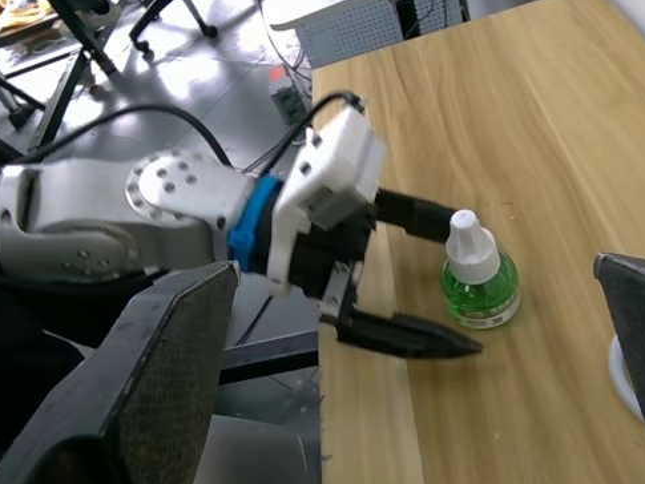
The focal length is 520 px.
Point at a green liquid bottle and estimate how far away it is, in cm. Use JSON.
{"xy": [479, 274], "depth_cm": 27.7}
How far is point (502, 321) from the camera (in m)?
0.303
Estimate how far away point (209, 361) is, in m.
0.086
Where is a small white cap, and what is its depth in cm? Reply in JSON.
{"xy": [471, 246], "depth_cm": 26.9}
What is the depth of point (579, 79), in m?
0.436
